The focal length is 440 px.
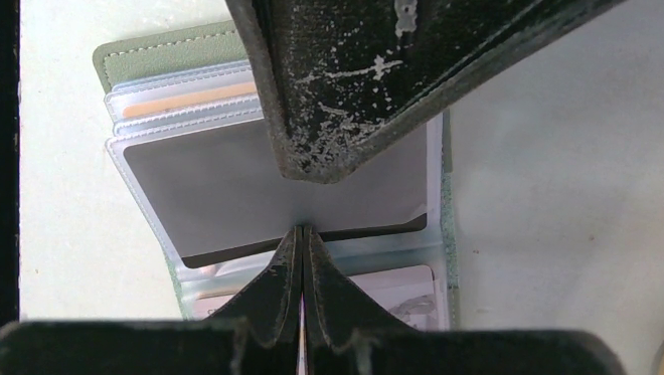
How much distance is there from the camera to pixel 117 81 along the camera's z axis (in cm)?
13.1

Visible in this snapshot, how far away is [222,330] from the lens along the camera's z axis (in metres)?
0.03

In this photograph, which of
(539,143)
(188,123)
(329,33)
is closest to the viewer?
(329,33)

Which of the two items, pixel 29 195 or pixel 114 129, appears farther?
pixel 29 195

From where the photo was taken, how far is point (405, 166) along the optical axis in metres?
0.13

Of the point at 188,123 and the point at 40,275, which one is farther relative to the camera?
the point at 40,275

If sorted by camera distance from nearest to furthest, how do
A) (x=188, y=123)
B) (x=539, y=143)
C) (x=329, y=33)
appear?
(x=329, y=33) < (x=188, y=123) < (x=539, y=143)

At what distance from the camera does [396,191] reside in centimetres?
13.9

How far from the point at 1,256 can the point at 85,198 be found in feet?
0.15

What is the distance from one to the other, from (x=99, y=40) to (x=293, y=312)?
104 mm

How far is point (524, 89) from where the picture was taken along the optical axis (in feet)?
0.46

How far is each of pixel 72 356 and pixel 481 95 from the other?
13.3cm

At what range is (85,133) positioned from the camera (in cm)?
13.8

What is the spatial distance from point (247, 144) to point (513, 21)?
0.277 feet

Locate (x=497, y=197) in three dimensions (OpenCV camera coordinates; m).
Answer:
(0.056, 0.003, 0.152)

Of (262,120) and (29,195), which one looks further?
(29,195)

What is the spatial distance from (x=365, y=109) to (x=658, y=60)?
0.12m

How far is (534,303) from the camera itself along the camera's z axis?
0.557ft

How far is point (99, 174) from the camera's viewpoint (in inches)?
5.67

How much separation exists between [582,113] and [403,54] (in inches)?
4.13

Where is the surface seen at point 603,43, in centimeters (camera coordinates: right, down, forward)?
(8.1, -4.3, 13.4)

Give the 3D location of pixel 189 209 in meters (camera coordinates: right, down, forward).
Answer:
(-0.046, 0.007, 0.136)

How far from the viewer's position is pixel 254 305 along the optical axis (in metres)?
0.08
